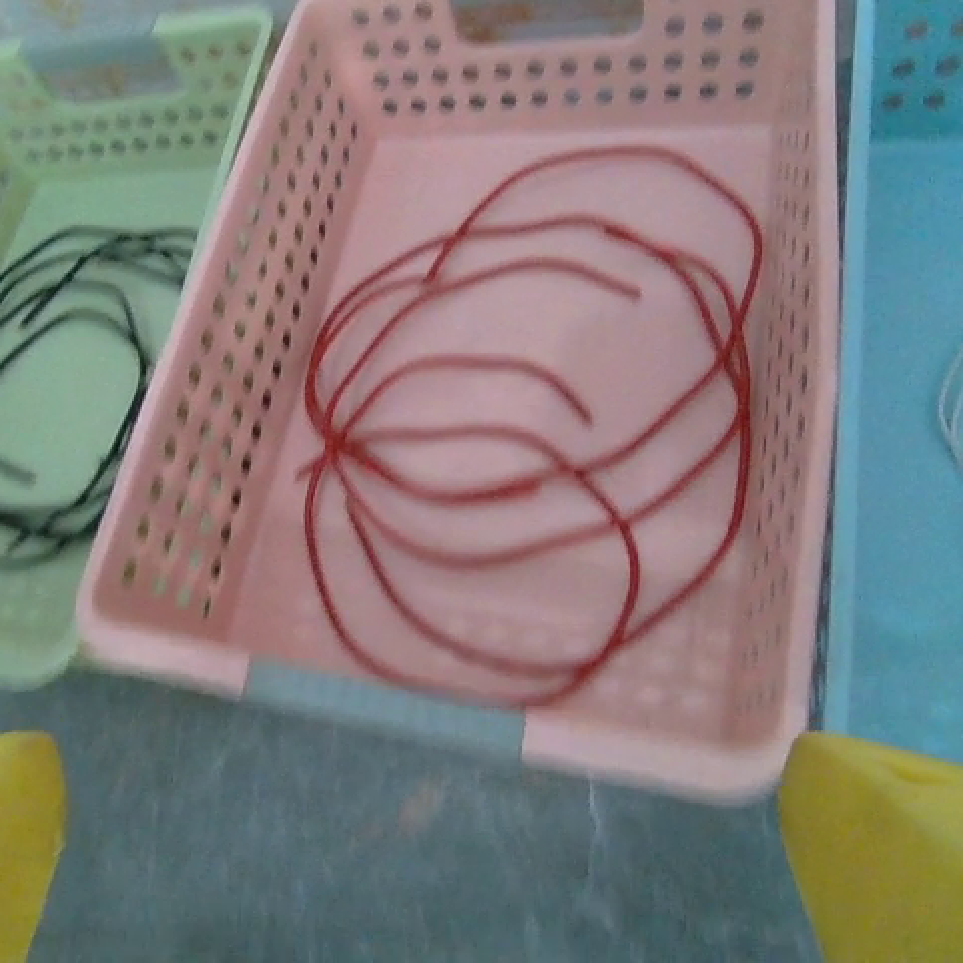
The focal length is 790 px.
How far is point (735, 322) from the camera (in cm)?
30.4
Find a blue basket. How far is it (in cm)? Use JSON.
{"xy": [941, 590], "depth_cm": 25.6}
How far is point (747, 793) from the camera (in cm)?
18.1
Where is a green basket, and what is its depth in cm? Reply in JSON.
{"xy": [15, 141], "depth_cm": 43.6}
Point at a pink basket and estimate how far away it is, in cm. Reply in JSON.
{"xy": [394, 119], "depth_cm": 38.5}
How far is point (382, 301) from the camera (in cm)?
36.1
